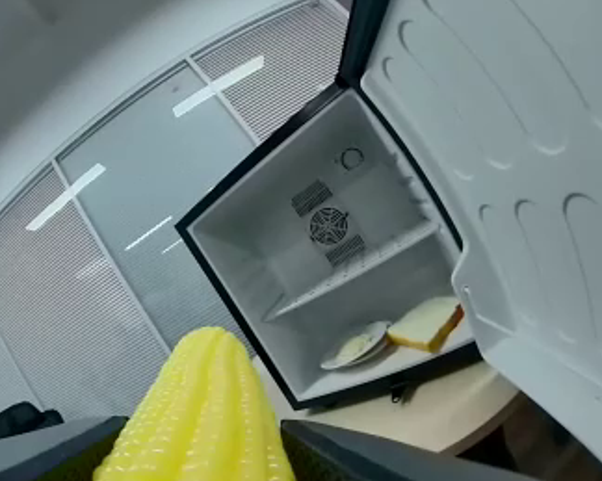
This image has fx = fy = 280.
1. depth of the spot at pixel (164, 145) relative to the spot at pixel (327, 301), how much more
(in metres) Round it.
0.8
2. Need to know if the fridge at (340, 255) is further from the camera than the spot at pixel (116, 182). Answer yes or no.
No
3. Let me know the depth of the spot at pixel (49, 351). (in metres) Round it.
1.2
4. Let me know the depth of the spot at pixel (88, 389). (in metres) Round it.
1.2
5. Work out how far the spot at pixel (391, 285) is from the camera's viewpoint. (in metres) Round it.
0.6
6. Depth to the spot at pixel (201, 65), please. (in metres) Round it.
1.6
7. What is the true 3D distance from the spot at pixel (391, 285) to the spot at pixel (49, 351), in metres? Round it.
1.9
